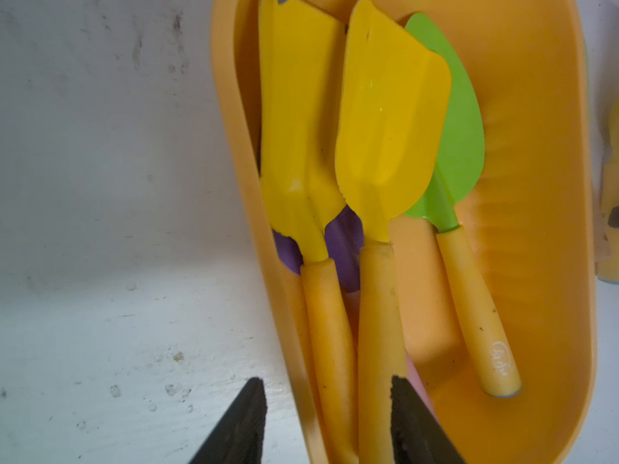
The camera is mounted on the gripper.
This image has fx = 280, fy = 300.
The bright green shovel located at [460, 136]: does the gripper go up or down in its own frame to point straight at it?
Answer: up
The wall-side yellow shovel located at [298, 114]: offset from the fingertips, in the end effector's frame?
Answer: 15 mm to the left / 76 mm up / 68 mm forward
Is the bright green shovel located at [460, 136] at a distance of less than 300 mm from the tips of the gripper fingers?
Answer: yes
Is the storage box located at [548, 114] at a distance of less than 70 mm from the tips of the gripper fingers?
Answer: no
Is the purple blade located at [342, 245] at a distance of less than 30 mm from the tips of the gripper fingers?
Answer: no
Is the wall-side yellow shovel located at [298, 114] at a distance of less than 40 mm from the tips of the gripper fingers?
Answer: no
